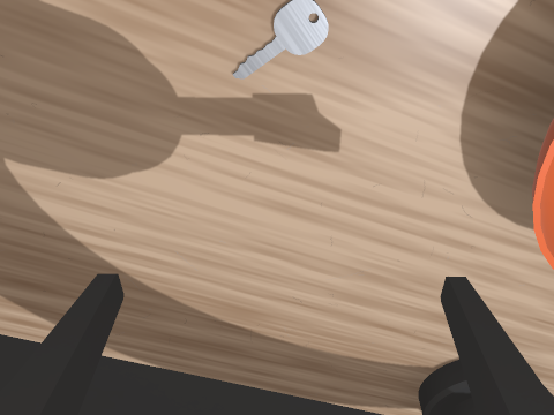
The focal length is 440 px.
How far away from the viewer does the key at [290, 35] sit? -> 7.3 in.
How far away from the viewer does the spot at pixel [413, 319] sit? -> 11.6 in.
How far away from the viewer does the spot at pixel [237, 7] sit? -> 7.2 in.
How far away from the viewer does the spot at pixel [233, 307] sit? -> 11.4 in.
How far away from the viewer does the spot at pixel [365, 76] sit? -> 7.8 in.
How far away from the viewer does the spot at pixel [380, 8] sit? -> 7.1 in.
